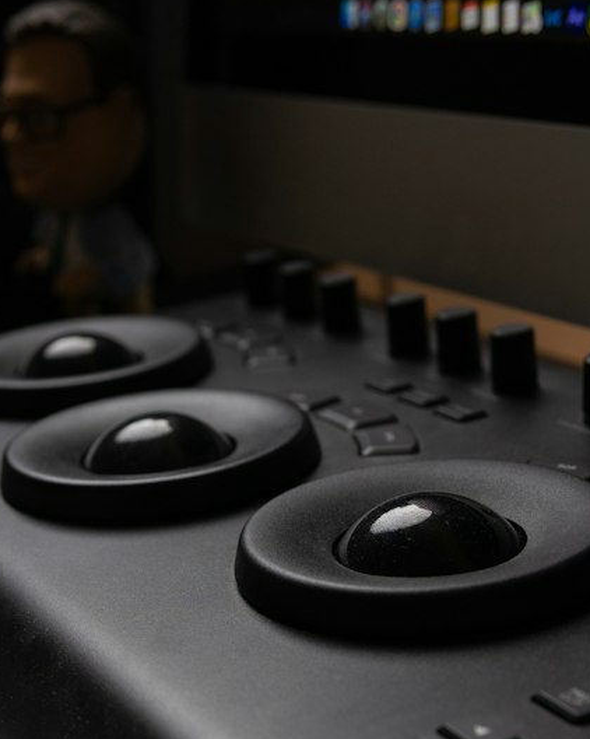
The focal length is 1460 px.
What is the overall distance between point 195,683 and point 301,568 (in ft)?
0.15

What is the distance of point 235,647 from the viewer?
345mm

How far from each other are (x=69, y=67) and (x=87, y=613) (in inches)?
20.4

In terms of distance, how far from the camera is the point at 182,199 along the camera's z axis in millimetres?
821

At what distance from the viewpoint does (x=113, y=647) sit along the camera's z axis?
35 cm

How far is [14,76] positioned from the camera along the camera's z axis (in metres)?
0.84

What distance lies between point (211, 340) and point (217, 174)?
0.55ft

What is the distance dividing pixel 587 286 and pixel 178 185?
0.33 m

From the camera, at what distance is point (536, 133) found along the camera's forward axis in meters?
0.57

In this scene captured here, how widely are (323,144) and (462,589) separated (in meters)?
0.39

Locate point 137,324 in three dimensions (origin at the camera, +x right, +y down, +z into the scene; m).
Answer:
(-0.07, -0.02, 0.63)

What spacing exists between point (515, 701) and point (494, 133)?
328 mm

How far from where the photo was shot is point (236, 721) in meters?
0.31

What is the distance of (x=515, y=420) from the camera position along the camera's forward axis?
51 centimetres

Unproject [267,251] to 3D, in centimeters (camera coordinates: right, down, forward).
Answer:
(-1, -6, 71)

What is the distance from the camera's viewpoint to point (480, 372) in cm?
56

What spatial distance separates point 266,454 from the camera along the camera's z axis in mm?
451

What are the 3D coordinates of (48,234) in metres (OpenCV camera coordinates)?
(-0.15, -0.08, 0.89)
